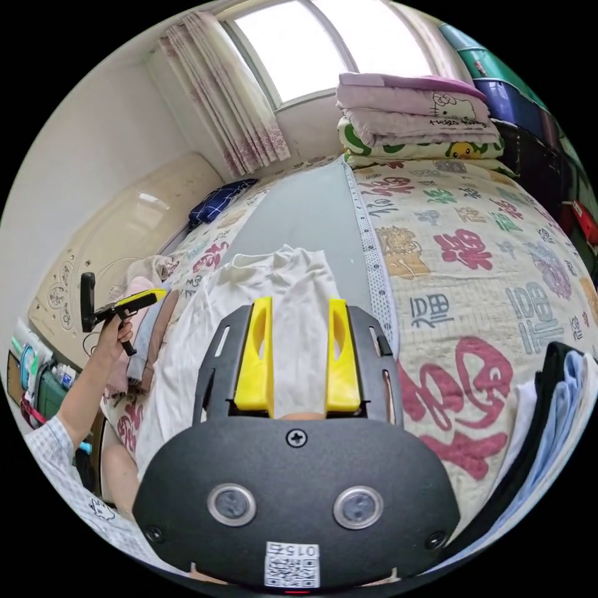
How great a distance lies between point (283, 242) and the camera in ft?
1.752

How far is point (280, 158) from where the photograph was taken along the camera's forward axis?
125.4 centimetres

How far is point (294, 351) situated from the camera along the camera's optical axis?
287mm

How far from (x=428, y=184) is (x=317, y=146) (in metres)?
1.245

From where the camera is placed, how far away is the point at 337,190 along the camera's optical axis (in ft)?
2.144

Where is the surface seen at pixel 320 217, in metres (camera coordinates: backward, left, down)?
(-0.550, -0.077, -0.288)

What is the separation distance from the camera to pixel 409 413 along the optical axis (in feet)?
0.630

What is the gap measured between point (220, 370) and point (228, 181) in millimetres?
2226

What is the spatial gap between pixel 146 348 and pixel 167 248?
1.119 metres

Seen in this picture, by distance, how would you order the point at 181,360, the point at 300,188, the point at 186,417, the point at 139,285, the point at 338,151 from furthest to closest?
the point at 338,151, the point at 300,188, the point at 139,285, the point at 181,360, the point at 186,417

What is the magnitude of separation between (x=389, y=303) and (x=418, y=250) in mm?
171

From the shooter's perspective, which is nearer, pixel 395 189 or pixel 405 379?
pixel 405 379

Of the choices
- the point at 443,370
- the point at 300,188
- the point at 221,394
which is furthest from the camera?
the point at 300,188

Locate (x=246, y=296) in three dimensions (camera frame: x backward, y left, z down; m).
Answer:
(-0.433, 0.130, -0.015)

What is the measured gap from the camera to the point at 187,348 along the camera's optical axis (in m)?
0.405

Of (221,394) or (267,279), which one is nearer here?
(221,394)

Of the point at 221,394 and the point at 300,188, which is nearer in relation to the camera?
the point at 221,394

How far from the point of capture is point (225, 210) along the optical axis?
47.68 inches

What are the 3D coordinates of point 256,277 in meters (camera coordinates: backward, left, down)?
(-0.454, 0.108, -0.066)

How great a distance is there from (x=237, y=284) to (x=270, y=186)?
1085mm

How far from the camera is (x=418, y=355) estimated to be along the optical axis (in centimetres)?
23.1

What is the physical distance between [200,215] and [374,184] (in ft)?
4.177

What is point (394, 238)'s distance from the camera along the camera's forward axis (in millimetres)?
387
